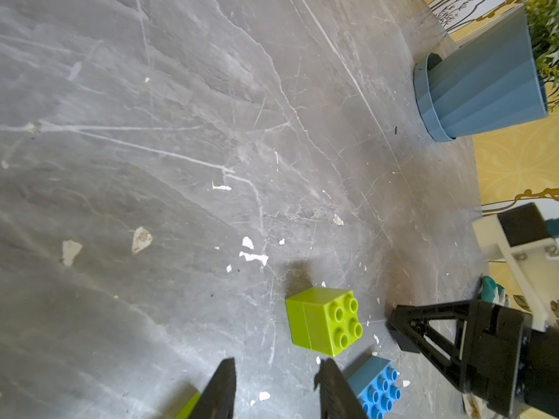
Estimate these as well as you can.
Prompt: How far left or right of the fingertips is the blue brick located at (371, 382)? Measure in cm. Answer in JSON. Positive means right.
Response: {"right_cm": 8}

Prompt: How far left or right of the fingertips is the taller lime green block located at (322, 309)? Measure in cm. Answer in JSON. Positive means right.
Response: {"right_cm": 3}

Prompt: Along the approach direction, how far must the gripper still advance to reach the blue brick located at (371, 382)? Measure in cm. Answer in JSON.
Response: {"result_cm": 7}

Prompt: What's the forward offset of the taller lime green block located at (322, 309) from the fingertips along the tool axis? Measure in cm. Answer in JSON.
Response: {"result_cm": 6}

